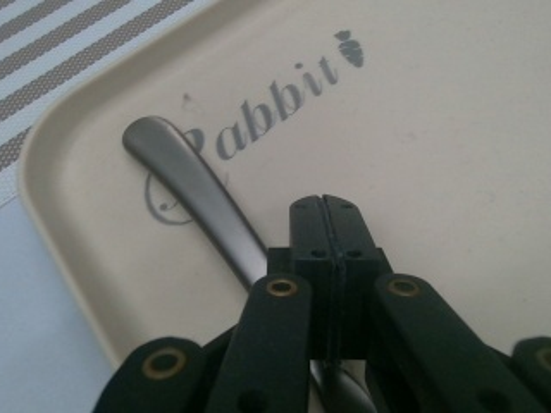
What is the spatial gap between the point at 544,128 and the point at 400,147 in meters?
0.05

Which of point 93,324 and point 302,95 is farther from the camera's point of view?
point 302,95

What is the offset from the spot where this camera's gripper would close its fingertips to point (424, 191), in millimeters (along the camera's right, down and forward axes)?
(35, -12, 4)

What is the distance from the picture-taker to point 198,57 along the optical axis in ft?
0.49

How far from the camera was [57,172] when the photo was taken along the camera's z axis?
0.431ft

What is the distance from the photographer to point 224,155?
13.1cm

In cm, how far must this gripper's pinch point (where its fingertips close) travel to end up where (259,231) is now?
1.7

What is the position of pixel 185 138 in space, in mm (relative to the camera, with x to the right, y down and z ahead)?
(-32, -24, 133)

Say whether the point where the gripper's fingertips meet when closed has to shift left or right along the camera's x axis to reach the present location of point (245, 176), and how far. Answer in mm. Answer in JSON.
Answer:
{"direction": "left", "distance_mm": 22}

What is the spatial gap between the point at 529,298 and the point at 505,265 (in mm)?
10

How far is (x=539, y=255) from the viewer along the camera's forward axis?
105 millimetres

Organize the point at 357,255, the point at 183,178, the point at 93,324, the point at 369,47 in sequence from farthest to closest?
the point at 369,47 > the point at 183,178 > the point at 93,324 > the point at 357,255

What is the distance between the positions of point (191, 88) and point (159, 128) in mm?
26

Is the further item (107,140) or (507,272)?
(107,140)

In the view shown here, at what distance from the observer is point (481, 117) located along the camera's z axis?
0.411ft

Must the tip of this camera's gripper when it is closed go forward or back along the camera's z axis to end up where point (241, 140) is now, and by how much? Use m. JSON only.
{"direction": "forward", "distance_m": 0.019}

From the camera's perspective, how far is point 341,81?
138 mm

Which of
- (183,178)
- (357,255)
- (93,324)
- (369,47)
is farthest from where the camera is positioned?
(369,47)

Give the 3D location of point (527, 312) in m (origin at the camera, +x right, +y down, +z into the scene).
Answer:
(0.068, 0.029, 0.099)

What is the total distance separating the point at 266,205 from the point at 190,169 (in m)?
0.03

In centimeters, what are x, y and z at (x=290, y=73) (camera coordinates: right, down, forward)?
(0.6, -5.1, 14.2)

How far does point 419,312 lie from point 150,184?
98mm

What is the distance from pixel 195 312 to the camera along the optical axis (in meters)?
0.11

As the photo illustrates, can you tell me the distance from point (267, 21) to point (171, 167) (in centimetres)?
7.8

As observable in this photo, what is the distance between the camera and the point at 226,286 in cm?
10.8

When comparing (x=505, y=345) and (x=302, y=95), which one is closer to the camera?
(x=505, y=345)

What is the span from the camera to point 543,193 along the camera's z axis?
0.368 ft
